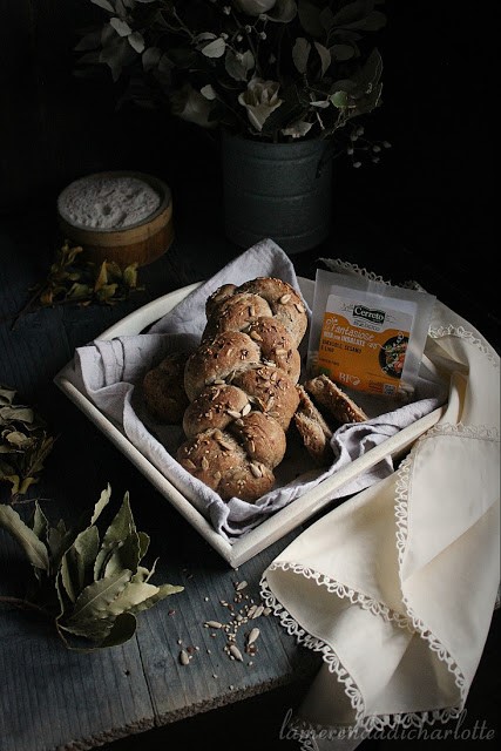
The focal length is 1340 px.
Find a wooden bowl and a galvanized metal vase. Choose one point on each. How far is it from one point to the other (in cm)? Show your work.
Wooden bowl: at (126, 237), depth ≈ 161.8 cm
Galvanized metal vase: at (277, 191), depth ≈ 162.6 cm
Offset across the image ≈ 19.2 cm
Depth offset = 162.6 - 161.8 = 0.8 cm
Total distance = sqrt(offset across the image^2 + depth offset^2) = sqrt(19.2^2 + 0.8^2) = 19.2 cm
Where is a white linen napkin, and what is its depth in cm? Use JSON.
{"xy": [160, 444], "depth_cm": 132.1}
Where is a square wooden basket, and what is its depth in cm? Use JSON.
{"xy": [181, 502], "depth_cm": 125.5}
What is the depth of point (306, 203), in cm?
165.7
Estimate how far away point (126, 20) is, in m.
1.529
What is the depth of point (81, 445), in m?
1.414
